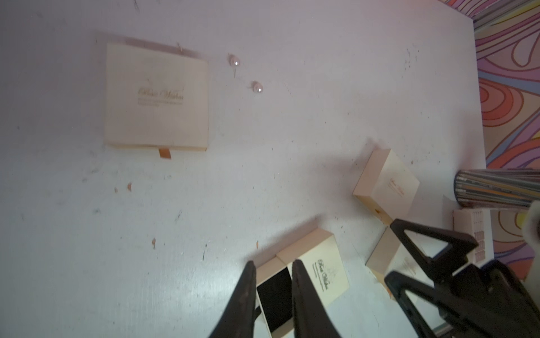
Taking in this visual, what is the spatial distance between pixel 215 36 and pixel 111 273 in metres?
0.287

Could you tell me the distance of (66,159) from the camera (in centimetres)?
18.7

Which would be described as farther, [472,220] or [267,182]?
[472,220]

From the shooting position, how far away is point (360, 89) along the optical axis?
13.71 inches

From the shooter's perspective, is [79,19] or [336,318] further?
[336,318]

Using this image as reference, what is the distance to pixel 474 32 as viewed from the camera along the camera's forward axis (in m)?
0.567

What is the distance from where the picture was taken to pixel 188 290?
22.0cm

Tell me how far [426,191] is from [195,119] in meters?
0.467

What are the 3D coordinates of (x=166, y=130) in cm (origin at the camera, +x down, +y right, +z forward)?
(-3.4, -10.5, 19.1)

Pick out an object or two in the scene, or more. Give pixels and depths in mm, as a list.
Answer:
- shut box (156,93): 190 mm
- open box (318,264): 252 mm

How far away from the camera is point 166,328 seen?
0.210m

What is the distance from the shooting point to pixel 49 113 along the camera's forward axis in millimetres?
184

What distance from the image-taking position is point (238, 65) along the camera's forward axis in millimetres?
262

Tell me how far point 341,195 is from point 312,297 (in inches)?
10.45

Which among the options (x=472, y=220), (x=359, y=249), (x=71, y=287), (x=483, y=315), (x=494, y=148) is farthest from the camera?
(x=494, y=148)

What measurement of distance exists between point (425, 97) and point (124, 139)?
1.837 feet

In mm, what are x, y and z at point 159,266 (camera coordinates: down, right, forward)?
(105, -125, 211)

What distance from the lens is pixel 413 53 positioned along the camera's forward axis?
0.419m
